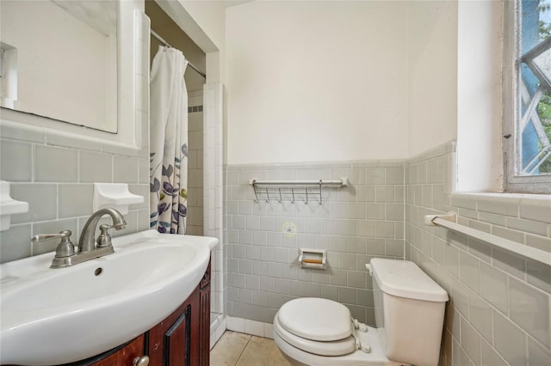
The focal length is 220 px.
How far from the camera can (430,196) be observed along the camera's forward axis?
1.04 meters

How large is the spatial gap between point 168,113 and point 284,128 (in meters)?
0.76

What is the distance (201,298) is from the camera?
836 millimetres

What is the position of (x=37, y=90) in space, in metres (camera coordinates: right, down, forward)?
(-0.72, -0.28, 0.66)

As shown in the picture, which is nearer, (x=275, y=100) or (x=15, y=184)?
(x=15, y=184)

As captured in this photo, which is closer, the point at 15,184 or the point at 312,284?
the point at 15,184

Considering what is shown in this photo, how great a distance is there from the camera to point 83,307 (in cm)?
35

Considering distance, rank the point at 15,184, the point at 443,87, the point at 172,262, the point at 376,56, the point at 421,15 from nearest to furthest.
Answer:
the point at 15,184, the point at 172,262, the point at 443,87, the point at 421,15, the point at 376,56

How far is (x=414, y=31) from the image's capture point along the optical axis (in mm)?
1294

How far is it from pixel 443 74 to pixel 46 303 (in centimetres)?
152

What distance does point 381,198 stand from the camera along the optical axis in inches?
56.1

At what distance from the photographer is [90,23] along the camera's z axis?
82 cm

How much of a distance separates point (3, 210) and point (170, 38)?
2.02 meters

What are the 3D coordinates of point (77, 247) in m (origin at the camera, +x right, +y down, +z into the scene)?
(-0.60, 0.20, 0.66)

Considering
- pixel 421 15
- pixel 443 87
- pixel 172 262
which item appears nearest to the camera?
pixel 172 262

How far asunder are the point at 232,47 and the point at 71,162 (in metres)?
1.46

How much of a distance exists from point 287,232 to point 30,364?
132cm

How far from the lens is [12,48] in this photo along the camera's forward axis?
0.61 m

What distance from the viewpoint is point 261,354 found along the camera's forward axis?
1435 mm

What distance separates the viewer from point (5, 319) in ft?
1.05

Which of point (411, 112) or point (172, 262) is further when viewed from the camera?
point (411, 112)

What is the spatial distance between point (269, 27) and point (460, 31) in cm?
123

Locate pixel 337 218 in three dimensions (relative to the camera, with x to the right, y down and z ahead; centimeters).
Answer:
(42, 24, 148)
